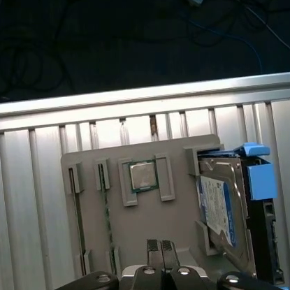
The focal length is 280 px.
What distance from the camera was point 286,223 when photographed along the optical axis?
1.213 ft

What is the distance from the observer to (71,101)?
0.361 m

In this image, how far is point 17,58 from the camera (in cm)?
116.0

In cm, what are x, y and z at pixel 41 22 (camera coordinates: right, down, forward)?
(-44.0, -52.0, 116.5)

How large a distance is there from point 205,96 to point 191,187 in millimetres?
123

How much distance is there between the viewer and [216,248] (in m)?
0.310

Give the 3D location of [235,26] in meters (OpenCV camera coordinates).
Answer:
(0.400, -0.524, 1.213)

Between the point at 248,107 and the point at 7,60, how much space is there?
3.636ft

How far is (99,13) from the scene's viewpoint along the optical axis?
46.18 inches

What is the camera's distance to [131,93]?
36.6 cm

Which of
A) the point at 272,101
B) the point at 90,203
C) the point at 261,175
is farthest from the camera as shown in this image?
the point at 272,101

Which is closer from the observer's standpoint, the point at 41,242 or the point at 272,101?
the point at 41,242

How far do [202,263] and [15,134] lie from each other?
0.293m

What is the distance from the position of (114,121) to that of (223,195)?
0.176 metres

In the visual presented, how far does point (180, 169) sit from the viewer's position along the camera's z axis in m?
0.357

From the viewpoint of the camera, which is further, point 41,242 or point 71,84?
point 71,84

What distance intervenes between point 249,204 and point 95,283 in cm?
14.7

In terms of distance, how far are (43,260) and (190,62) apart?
1.035m

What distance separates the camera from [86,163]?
35.2cm

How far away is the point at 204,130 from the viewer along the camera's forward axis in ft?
1.212

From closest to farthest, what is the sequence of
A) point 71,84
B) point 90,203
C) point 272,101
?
point 90,203 < point 272,101 < point 71,84

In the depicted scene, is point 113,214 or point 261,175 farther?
point 113,214

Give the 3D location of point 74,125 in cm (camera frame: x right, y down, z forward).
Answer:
(-9.3, -2.6, 36.2)
